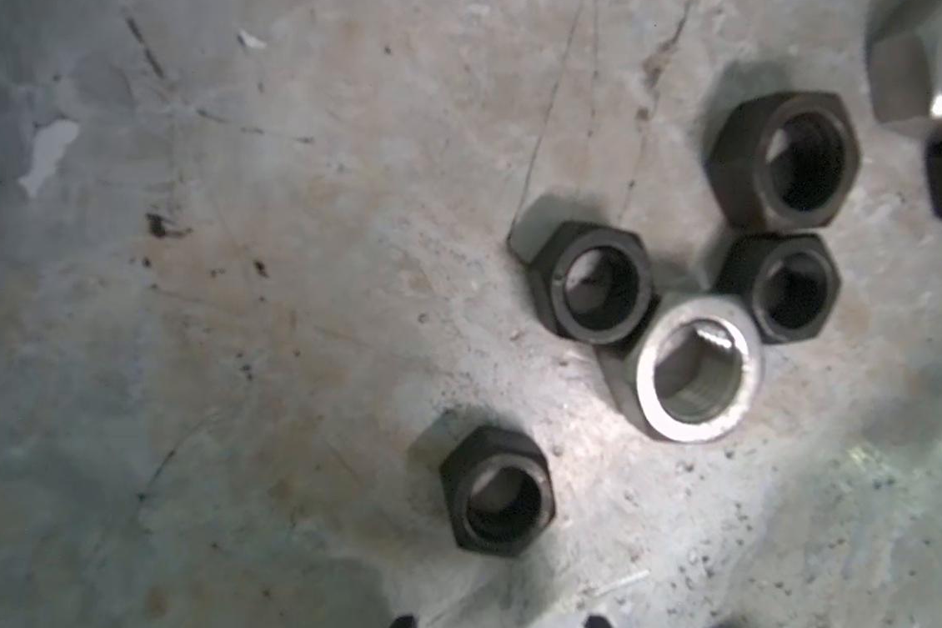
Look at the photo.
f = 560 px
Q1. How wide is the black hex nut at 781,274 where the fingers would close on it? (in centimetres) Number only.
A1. 2.1

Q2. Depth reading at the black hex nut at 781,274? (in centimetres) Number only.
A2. 10.3

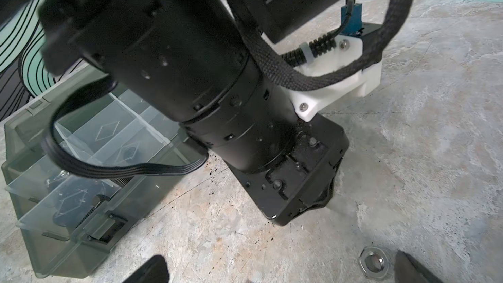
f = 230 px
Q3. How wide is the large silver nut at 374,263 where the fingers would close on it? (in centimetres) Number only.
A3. 2.1

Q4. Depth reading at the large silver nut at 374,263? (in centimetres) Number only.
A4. 18.5

